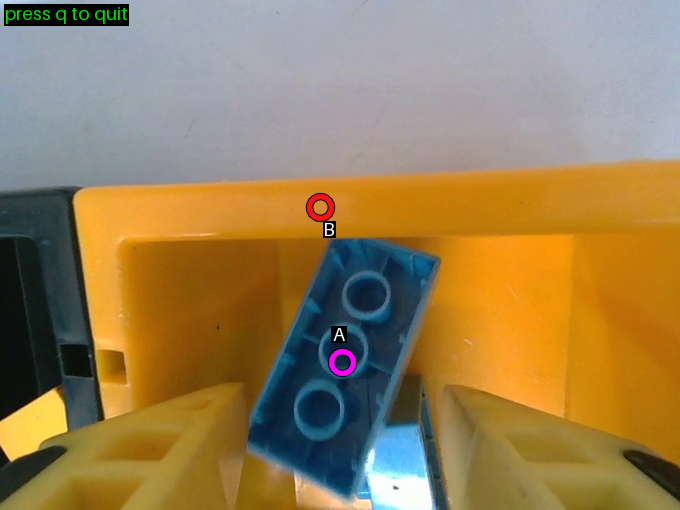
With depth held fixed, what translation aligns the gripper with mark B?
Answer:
Left by 0.2 in, up by 1.9 in
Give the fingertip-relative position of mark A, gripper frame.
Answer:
Left by 0.0 in, up by 0.0 in, forward by 0.5 in
